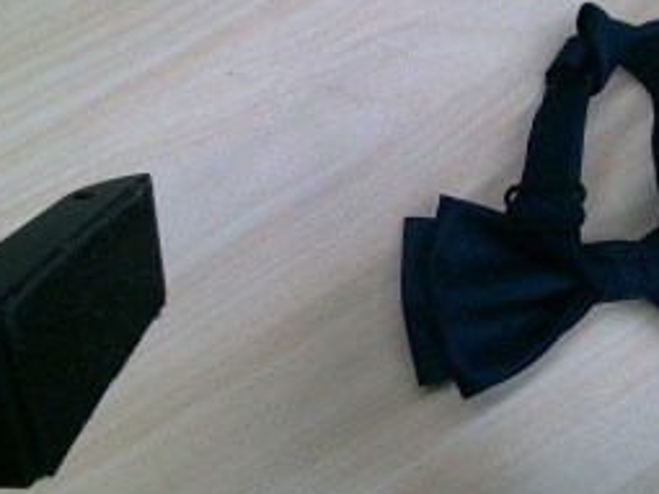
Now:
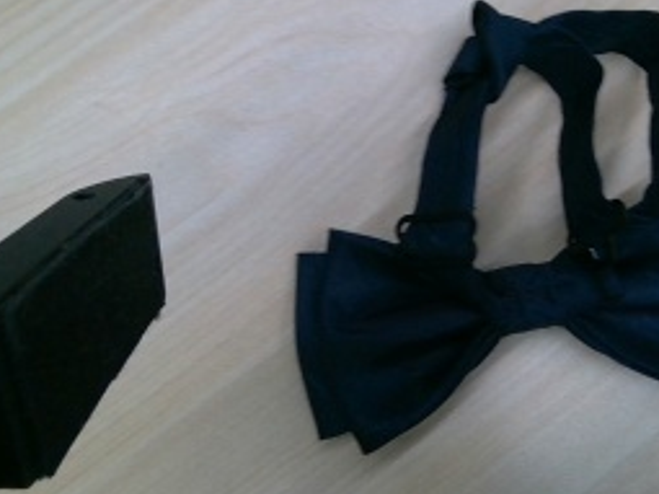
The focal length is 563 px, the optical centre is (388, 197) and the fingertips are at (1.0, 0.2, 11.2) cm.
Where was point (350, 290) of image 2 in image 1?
[456, 251]
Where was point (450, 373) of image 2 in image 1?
[545, 334]
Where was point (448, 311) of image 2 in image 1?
[548, 275]
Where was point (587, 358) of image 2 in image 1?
out of view
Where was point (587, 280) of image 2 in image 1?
out of view
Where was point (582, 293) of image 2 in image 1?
out of view
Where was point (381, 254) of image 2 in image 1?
[487, 220]
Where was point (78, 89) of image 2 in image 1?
[214, 58]
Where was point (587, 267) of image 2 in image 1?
out of view
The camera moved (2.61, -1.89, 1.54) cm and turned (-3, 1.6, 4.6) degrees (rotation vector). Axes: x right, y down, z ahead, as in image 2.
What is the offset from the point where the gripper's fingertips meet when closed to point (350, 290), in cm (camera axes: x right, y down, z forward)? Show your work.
Same point in image 1: (456, 251)
Lens distortion: small
With the camera's turn undone = (456, 251) rotated by (3, -1.6, -4.6) degrees = (443, 216)
Disparity in x = 443 - 350 = 93 px
Pixels from centre = 443 - 388 = 55 px
Depth = (focal length * move right - pixels from centre * move ahead) / disparity = (563 * 2.61 - 55 * 1.54) / 93 = (1469.43 - 84.7) / 93 = 1384.73 / 93 = 14.9 cm
Right of the camera = (x - centre x) * depth / focal length = (350 - 388) * 14.9 / 563 = -1.0 cm
Down from the camera = (y - centre y) * depth / focal length = (290 - 197) * 14.9 / 563 = 2.5 cm
From the fingertips = (right, down, depth) - fingertips = (-1.0, 2.5, 14.9) - (1.0, 0.2, 11.2) = (-2.0, 2.3, 3.7) cm
Would the fingertips close on that exact spot? no
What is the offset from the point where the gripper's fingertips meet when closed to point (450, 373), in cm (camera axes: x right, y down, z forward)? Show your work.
Same point in image 1: (545, 334)
Lens distortion: small
With the camera's turn undone = (545, 334) rotated by (3, -1.6, -4.6) degrees = (536, 290)
Disparity in x = 536 - 450 = 86 px
Pixels from centre = 536 - 388 = 148 px
Depth = (focal length * move right - pixels from centre * move ahead) / disparity = (563 * 2.61 - 148 * 1.54) / 86 = (1469.43 - 227.92) / 86 = 1241.51 / 86 = 14.4 cm
Right of the camera = (x - centre x) * depth / focal length = (450 - 388) * 14.4 / 563 = 1.6 cm
Down from the camera = (y - centre y) * depth / focal length = (373 - 197) * 14.4 / 563 = 4.5 cm
From the fingertips = (right, down, depth) - fingertips = (1.6, 4.5, 14.4) - (1.0, 0.2, 11.2) = (0.6, 4.3, 3.2) cm
Would the fingertips close on that exact spot? no
